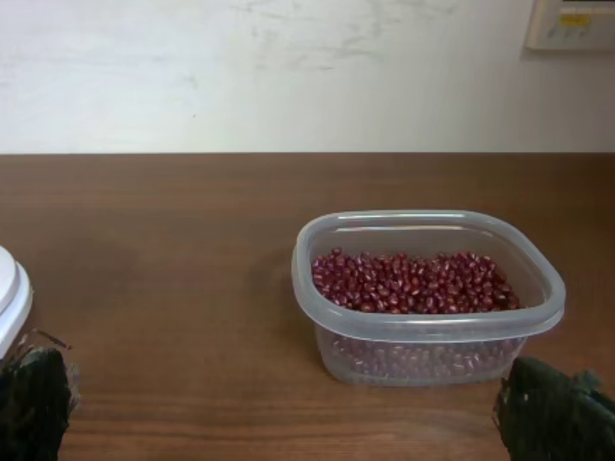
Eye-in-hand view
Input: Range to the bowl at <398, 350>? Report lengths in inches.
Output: The photo places the bowl at <398, 350> at a depth of 10.6 inches.
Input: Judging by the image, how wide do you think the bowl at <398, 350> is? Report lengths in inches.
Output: From the image, the width of the bowl at <398, 350> is estimated at 6.1 inches.
